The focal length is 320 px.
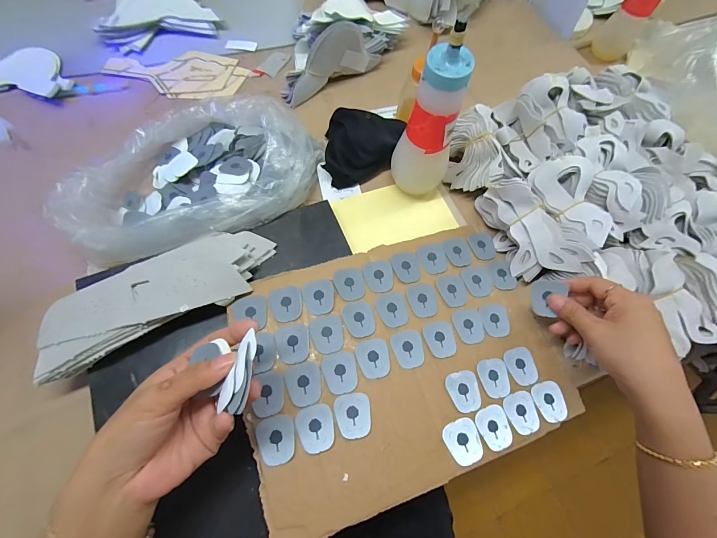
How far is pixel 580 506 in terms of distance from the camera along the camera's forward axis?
3.006 feet

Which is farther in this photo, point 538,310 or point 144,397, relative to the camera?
point 538,310

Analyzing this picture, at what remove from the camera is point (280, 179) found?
0.383 metres

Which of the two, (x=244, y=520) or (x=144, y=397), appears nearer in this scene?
(x=144, y=397)

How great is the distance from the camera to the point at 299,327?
0.332 metres

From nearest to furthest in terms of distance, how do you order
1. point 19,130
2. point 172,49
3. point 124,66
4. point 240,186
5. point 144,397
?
point 144,397 → point 240,186 → point 19,130 → point 124,66 → point 172,49

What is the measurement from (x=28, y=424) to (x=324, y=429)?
0.962ft

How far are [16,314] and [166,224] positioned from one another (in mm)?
215

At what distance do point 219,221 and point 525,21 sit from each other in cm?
68.0

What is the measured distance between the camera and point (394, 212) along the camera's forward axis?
426 millimetres

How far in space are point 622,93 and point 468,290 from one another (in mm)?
399

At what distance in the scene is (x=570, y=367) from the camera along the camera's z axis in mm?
363

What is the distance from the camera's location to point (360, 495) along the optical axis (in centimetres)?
28.1

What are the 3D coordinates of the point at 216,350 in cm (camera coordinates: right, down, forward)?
(-10.8, 6.2, 24.5)

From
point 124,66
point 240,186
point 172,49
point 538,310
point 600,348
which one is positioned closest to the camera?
point 600,348

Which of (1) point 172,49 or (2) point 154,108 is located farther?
(1) point 172,49

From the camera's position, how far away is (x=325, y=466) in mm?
285

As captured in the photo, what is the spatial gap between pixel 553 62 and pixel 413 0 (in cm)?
27.0

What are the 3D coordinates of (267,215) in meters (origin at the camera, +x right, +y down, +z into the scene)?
(-0.109, -0.064, 0.383)

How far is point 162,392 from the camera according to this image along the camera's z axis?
8.44 inches

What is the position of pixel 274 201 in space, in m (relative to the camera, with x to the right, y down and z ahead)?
(-0.099, -0.079, 0.377)

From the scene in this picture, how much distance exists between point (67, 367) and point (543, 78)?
2.167ft

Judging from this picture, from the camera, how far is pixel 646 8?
1.770 feet
